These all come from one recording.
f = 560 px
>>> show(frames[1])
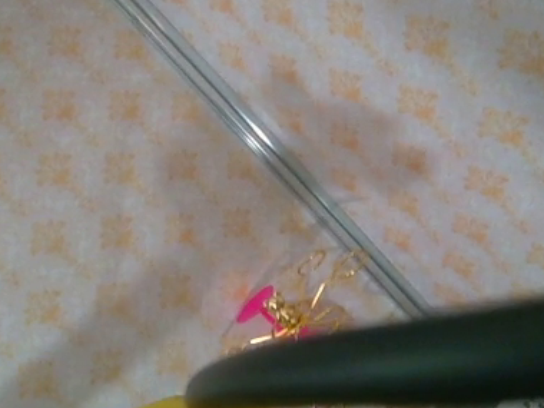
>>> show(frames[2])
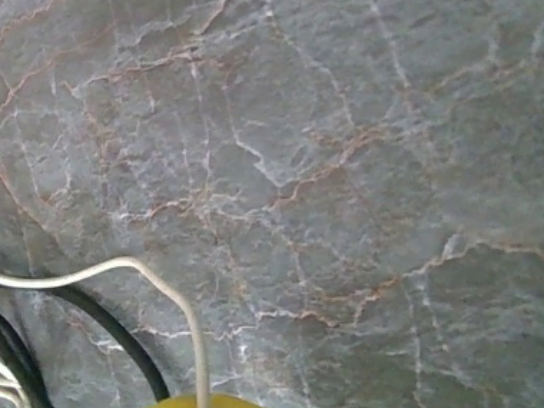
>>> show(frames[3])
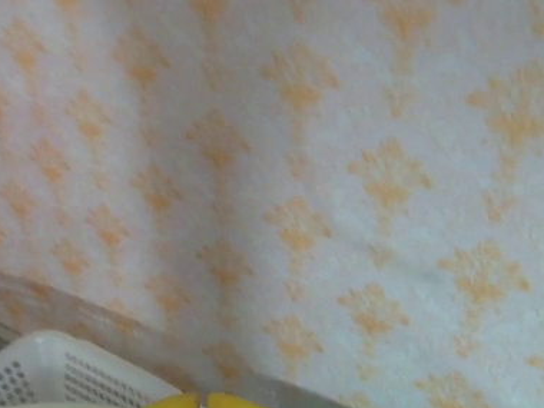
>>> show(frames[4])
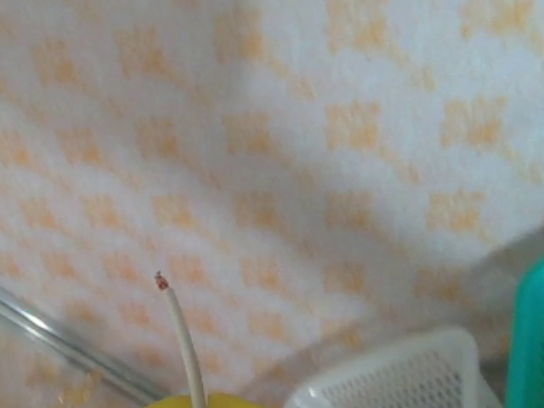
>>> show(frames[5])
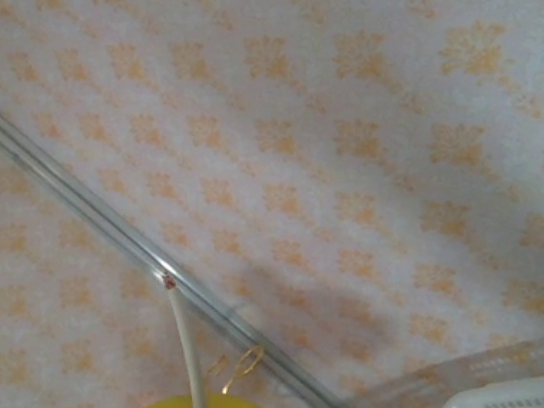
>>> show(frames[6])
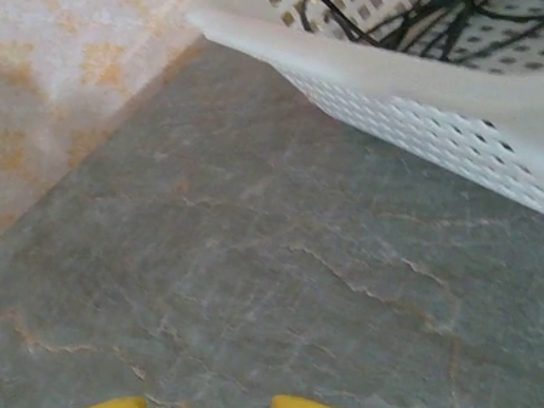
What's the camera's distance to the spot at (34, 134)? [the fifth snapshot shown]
approximately 82.3 centimeters

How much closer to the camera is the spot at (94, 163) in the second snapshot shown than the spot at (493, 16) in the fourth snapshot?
28.4 centimeters

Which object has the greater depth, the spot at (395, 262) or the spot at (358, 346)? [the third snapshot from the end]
the spot at (358, 346)

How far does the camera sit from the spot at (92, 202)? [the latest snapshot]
approximately 45.2 centimeters

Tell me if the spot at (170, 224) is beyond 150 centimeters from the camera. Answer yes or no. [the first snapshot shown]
no

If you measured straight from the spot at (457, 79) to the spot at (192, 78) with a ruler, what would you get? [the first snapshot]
approximately 40.5 centimeters

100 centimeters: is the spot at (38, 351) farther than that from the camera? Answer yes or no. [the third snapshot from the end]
no

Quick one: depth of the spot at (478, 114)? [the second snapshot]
approximately 8.3 centimeters

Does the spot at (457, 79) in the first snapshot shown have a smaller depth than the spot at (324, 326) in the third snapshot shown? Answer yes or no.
no

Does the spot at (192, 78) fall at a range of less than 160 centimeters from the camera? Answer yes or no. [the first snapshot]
yes

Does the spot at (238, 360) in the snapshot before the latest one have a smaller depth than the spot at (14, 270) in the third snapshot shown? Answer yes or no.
no

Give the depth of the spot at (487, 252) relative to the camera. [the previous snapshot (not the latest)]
approximately 60.1 centimeters

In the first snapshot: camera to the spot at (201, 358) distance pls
approximately 80.6 centimeters

